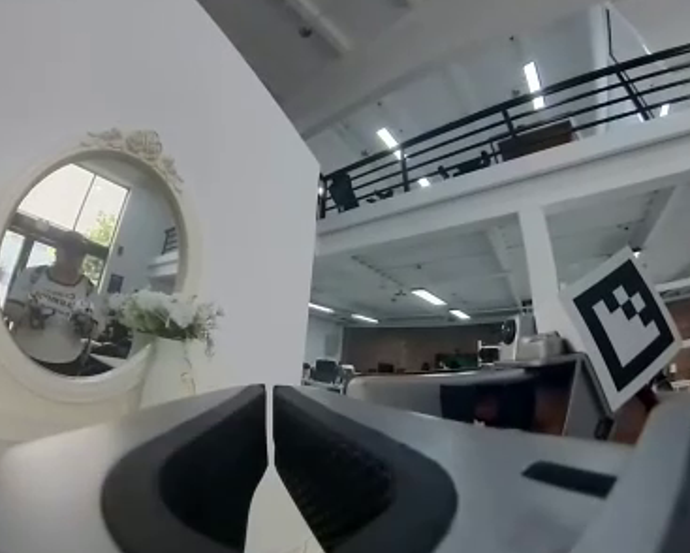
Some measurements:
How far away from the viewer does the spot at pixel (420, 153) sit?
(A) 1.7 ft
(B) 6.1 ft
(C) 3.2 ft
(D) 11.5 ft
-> D
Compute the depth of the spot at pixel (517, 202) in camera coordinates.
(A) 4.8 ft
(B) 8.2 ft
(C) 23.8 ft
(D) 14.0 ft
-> B
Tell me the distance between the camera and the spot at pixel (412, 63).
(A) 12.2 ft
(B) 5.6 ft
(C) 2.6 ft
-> A
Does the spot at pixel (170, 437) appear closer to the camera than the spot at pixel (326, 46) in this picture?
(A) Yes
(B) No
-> A
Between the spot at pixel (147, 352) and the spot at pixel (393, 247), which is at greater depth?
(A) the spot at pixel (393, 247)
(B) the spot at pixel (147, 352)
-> A
